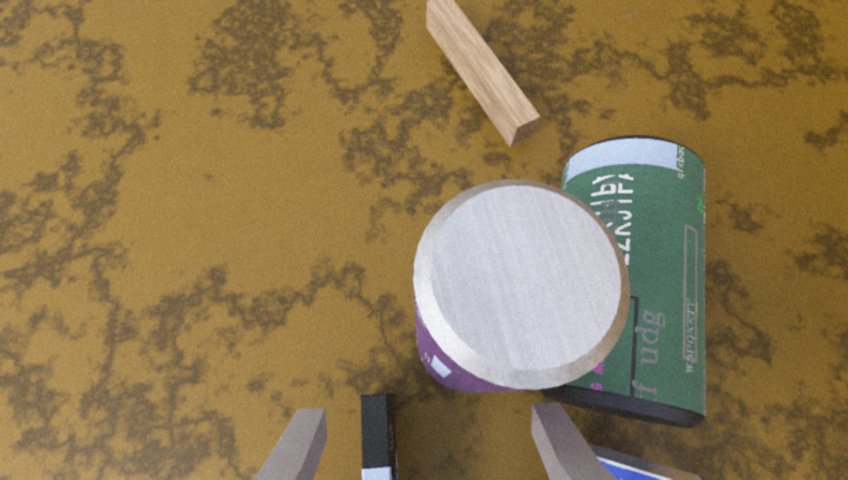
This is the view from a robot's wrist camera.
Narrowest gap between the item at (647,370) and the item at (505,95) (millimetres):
37
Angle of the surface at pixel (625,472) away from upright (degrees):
59
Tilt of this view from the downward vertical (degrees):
20
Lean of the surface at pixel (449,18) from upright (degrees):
90
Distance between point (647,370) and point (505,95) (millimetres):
169
